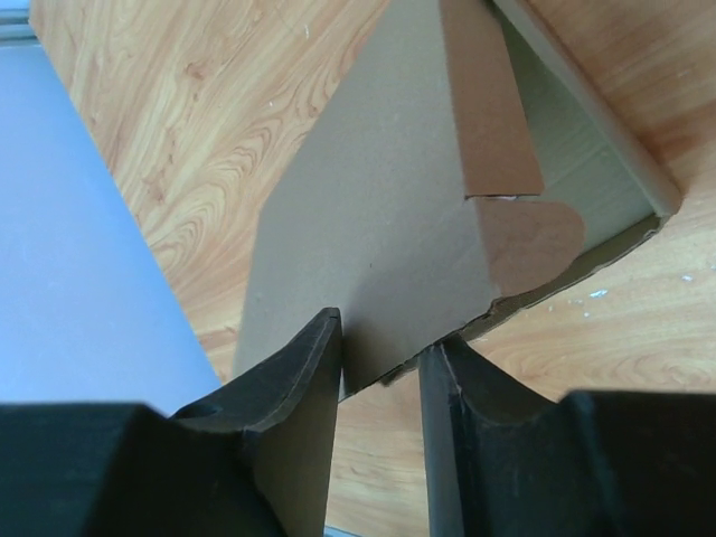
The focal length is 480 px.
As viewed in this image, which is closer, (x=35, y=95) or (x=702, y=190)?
(x=702, y=190)

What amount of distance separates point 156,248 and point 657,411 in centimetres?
63.2

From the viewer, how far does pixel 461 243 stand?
0.11 meters

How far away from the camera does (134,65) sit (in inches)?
17.95

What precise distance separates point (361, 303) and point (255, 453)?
9.2 cm

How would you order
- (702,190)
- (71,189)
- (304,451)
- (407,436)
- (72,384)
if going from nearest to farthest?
1. (304,451)
2. (702,190)
3. (407,436)
4. (72,384)
5. (71,189)

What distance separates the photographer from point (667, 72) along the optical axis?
16.7cm

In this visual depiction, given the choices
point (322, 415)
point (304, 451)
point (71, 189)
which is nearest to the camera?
point (304, 451)

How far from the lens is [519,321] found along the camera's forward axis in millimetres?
257

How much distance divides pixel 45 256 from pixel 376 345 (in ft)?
1.96

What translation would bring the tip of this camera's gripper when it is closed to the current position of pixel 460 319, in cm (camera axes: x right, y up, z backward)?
(2.1, 0.6, 4.5)

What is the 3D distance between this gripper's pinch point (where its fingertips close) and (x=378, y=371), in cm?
2.4

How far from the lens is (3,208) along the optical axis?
580mm

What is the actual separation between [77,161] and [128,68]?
22.5 centimetres

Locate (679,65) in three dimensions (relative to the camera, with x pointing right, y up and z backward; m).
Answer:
(0.115, 0.073, -0.164)

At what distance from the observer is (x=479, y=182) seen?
11.3cm

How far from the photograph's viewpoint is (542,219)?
0.11 m

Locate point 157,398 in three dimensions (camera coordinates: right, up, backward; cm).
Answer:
(-25.4, -16.5, -61.9)

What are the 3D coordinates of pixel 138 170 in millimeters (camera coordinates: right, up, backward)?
(-245, 109, -544)

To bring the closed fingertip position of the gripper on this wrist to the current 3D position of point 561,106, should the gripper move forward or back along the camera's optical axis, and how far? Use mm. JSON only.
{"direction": "forward", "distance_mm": 41}

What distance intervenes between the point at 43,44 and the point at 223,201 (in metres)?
0.38

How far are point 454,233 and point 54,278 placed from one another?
0.62 m

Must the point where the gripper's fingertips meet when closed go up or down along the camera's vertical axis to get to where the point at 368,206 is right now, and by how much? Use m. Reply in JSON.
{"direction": "up", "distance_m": 0.037}

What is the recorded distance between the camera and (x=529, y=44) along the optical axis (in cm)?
17.5

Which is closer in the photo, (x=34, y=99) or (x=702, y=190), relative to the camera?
(x=702, y=190)

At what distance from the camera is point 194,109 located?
0.41 meters

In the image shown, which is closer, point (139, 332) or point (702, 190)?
point (702, 190)
